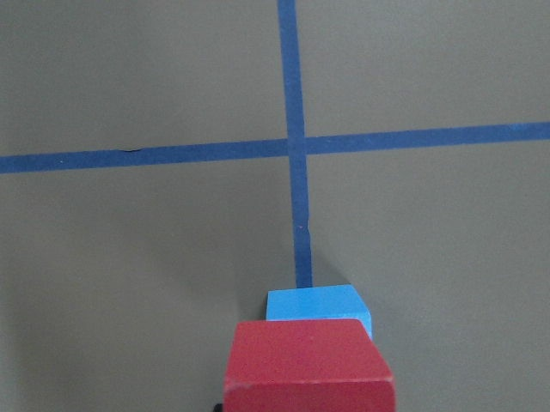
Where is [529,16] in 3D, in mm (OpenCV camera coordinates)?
(142, -107, 221)

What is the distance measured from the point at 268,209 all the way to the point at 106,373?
0.143 m

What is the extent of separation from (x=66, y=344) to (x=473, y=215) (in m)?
0.256

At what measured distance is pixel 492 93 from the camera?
22.5 centimetres

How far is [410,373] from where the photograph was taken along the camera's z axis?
9.53 inches

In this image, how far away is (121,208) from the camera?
0.770 feet

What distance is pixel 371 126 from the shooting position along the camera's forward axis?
0.748ft

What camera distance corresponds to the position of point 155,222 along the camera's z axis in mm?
235

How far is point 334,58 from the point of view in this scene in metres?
0.225

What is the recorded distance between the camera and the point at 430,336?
0.787 ft

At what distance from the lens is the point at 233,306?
0.786 feet

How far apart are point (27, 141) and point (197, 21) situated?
0.120 m

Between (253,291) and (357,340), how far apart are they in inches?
4.21

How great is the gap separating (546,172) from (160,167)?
22.4 cm

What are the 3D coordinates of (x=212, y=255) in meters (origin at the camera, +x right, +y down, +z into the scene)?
(-0.037, 0.028, 0.237)

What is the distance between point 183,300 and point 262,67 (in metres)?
0.144

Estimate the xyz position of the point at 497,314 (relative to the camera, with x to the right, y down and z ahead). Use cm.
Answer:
(13.3, 6.4, 23.8)

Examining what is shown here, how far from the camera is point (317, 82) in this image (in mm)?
226
